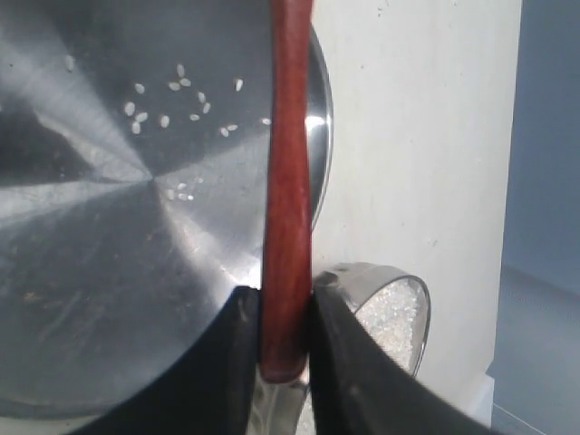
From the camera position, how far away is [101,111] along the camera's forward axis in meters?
0.169

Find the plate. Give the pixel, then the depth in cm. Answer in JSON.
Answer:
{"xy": [119, 227], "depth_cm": 18.8}

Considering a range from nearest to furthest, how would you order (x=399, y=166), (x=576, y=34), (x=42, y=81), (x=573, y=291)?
(x=42, y=81) → (x=399, y=166) → (x=576, y=34) → (x=573, y=291)

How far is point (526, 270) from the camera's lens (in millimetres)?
1028

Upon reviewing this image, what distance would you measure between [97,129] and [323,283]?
0.143 meters

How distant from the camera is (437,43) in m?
0.338

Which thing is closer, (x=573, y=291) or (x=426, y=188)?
(x=426, y=188)

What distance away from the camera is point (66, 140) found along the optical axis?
0.163m

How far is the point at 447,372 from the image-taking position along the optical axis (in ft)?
2.001

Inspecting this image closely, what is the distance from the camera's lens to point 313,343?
0.344ft

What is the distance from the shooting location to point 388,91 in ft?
1.011

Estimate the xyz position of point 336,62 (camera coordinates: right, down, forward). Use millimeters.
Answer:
(28, -79, 260)

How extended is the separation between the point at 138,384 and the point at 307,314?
0.138 metres

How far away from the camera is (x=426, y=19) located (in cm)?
31.6

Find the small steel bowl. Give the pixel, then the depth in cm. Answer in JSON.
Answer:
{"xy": [398, 317], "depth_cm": 28.6}

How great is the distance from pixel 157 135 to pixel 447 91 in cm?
27.0

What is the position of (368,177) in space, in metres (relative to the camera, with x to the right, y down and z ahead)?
(0.057, -0.016, 0.322)

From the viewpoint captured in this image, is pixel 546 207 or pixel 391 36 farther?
pixel 546 207

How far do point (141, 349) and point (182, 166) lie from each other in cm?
8.8
